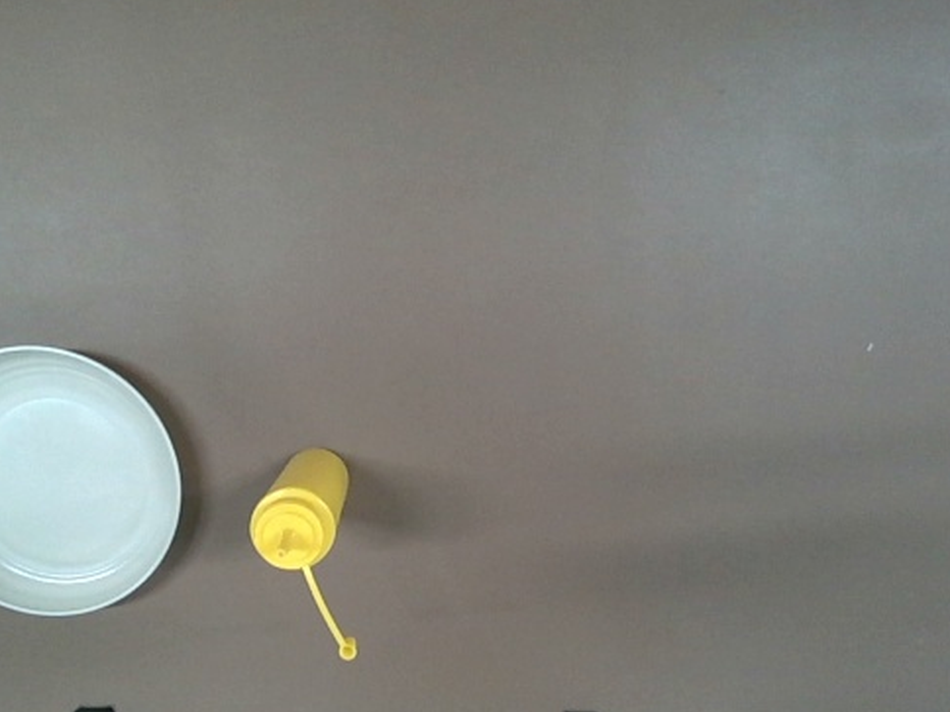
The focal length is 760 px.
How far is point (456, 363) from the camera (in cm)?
54.5
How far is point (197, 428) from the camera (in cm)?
55.7
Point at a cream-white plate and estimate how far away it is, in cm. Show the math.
Pixel: (40, 469)
Edge pixels: (43, 348), (43, 614)
Size in the image = 614 - 348 = 266 px
Actual size ≈ 19.8 cm
Distance = focal length * actual size / size in the image = 760 * 19.8 / 266 = 56.6 cm
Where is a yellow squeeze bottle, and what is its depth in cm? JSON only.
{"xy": [297, 516], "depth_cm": 41.6}
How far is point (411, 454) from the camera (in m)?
0.558
